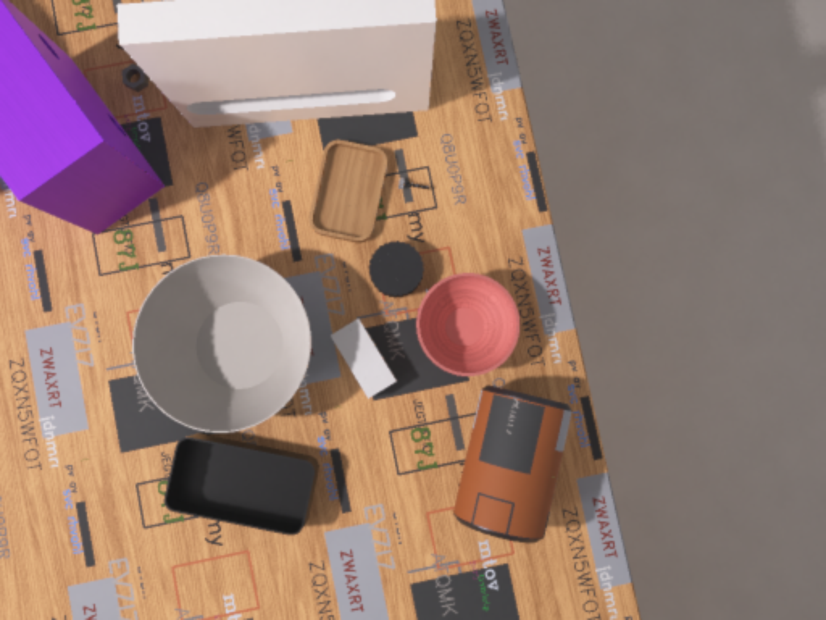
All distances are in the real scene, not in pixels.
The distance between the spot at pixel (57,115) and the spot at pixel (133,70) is 14.9 centimeters.
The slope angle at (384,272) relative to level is 0 deg.
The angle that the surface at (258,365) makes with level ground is 0 deg.
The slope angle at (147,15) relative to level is 0 deg.
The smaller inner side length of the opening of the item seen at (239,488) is 5.7 centimeters.
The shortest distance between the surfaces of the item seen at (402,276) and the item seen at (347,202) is 1.4 centimeters.
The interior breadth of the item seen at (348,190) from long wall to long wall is 5.0 centimeters.
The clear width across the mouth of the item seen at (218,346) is 13.5 centimeters.
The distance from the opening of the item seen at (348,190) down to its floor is 0.8 centimeters.
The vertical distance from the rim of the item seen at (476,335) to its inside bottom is 3.7 centimeters.
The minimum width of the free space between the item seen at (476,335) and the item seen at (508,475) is 1.0 centimeters.
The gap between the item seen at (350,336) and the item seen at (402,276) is 3.0 centimeters.
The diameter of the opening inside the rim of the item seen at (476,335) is 7.9 centimeters.
